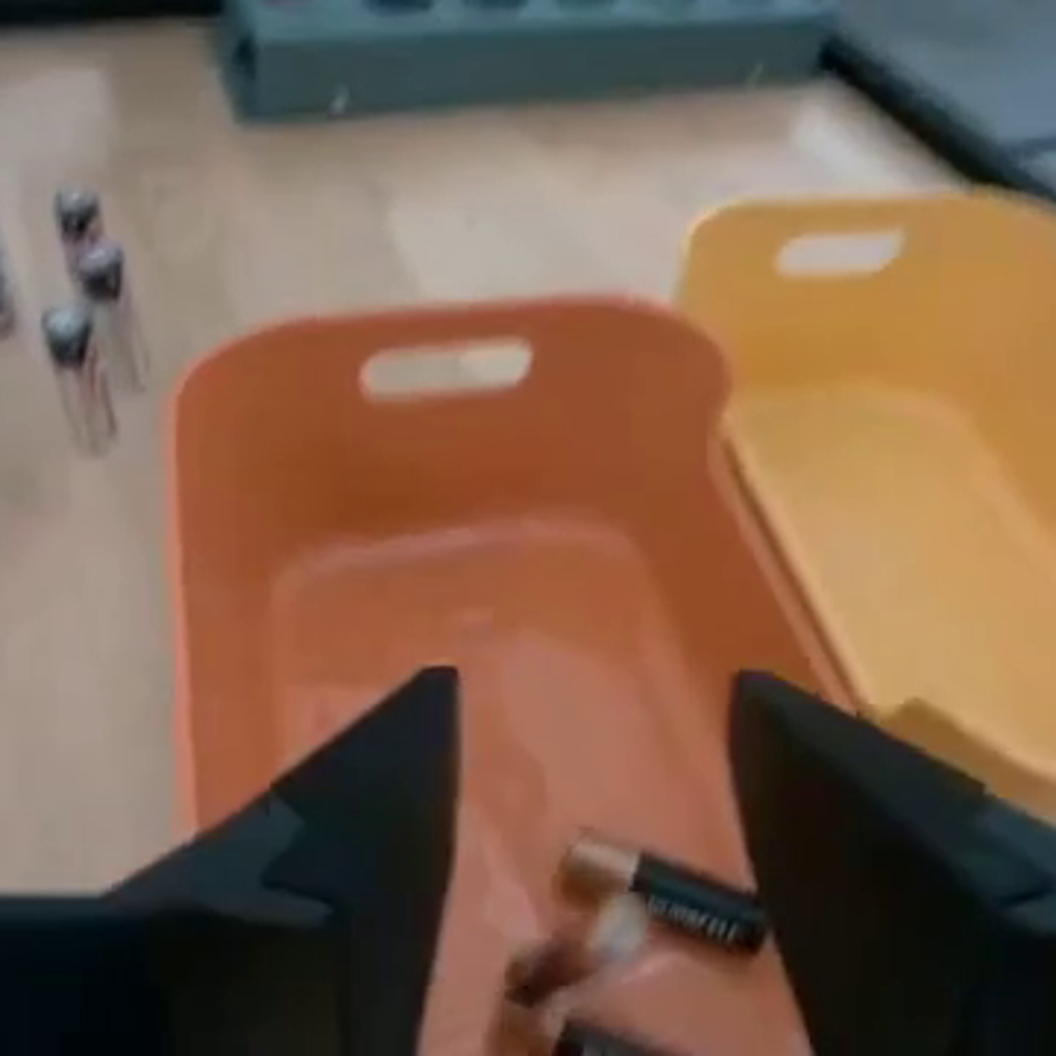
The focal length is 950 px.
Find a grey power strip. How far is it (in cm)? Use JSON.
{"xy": [324, 57], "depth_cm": 43.8}
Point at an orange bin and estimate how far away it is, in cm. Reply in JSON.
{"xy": [482, 523], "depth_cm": 29.8}
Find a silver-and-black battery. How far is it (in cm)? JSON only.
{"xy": [66, 321], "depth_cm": 27.4}
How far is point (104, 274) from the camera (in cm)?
29.2
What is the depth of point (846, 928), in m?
0.077
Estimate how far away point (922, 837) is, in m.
0.067
